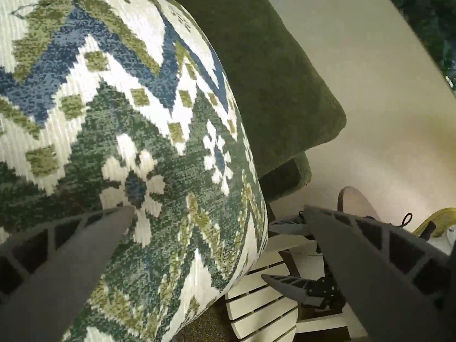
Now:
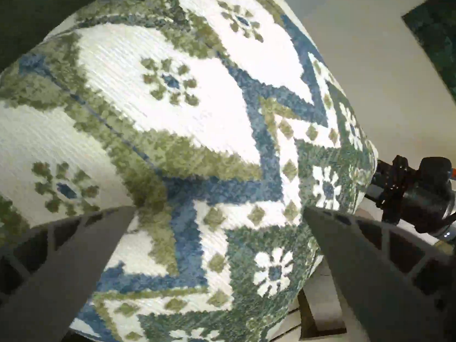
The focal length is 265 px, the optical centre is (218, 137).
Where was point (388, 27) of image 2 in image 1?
[371, 3]
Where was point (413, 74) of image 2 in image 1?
[399, 50]
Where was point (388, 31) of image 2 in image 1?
[372, 8]
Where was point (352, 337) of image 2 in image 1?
[348, 320]
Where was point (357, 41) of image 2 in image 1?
[341, 19]
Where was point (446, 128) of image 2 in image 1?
[434, 102]
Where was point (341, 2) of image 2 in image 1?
out of view
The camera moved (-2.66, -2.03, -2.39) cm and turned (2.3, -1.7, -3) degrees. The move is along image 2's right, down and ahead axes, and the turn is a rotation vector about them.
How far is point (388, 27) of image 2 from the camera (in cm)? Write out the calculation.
Same point in image 1: (371, 3)
Lens distortion: too large to triangulate
Depth ≈ 130.9 cm
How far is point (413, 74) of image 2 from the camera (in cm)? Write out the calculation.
Same point in image 1: (399, 50)
Lens distortion: too large to triangulate
Depth ≈ 122.9 cm
